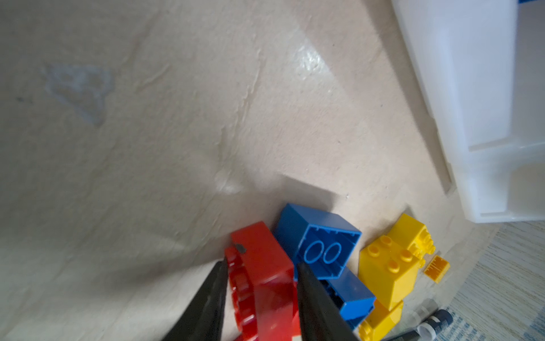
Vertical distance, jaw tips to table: 0.019 m
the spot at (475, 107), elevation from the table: 0.038 m
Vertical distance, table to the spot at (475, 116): 0.037 m
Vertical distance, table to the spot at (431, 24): 0.033 m
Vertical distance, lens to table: 0.080 m
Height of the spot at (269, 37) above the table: 0.000 m
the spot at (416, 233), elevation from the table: 0.017 m
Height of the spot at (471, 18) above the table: 0.040 m
